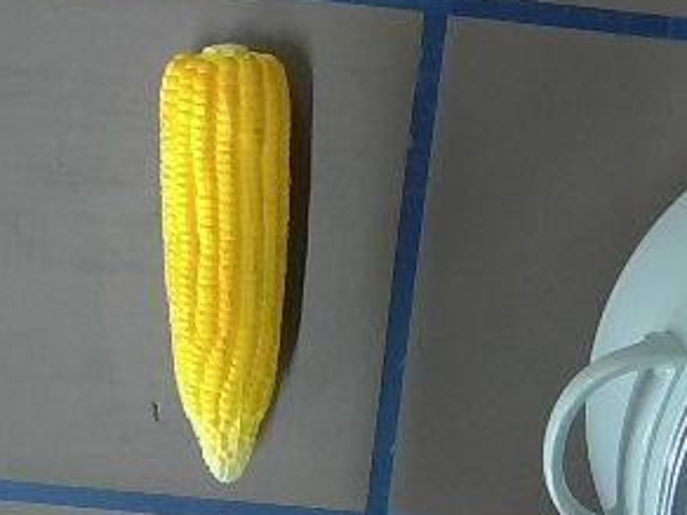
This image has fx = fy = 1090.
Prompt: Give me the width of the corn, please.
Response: About 46mm.

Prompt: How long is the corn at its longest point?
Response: I make the corn about 186mm.

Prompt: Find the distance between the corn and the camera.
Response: It's 415mm away.

